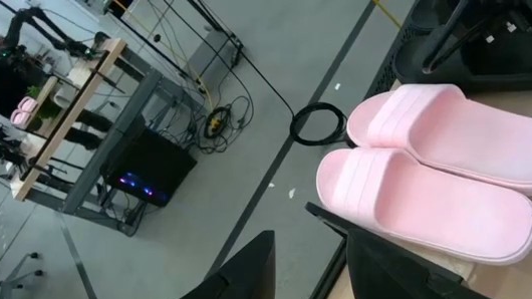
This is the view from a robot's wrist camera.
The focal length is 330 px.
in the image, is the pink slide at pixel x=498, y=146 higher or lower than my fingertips Higher
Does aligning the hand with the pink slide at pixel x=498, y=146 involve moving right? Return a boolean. True
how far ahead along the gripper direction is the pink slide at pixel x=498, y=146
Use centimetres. ~22.5 centimetres
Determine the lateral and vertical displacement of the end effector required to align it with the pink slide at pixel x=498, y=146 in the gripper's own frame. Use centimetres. Right 21.2 centimetres, down 2.1 centimetres
